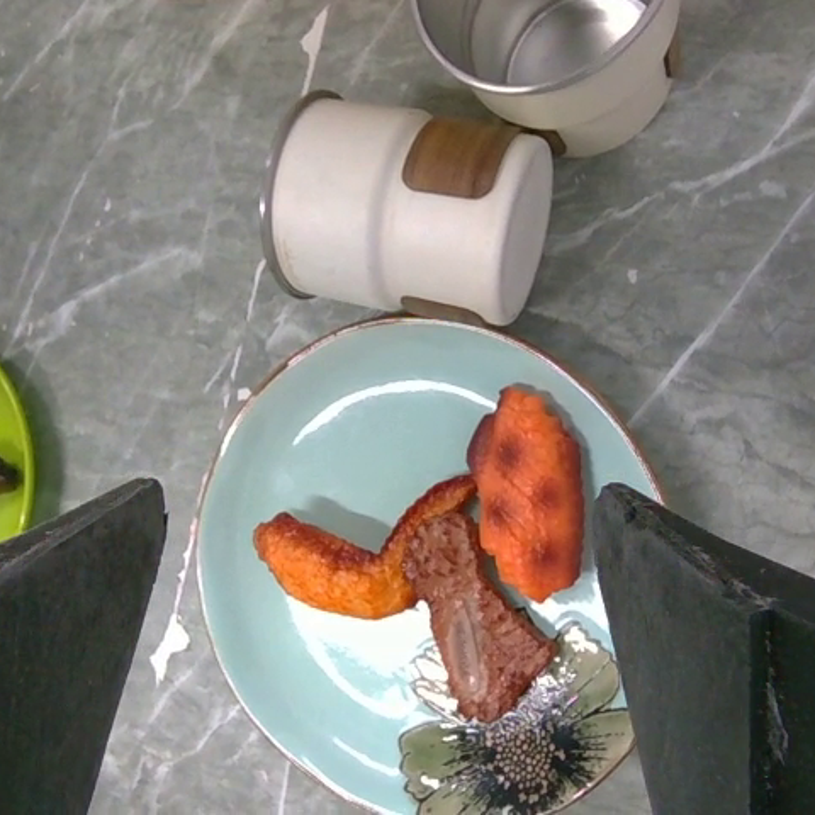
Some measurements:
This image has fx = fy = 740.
**Question:** If you subtract the horizontal image position of the white cup @ 404,191 from that of the metal cup @ 564,97, measured from the left edge, is the result positive?
**Answer:** yes

**Question:** Shove the metal cup @ 564,97 toward the white cup @ 404,191: does it go right or left in this picture?
**Answer:** left

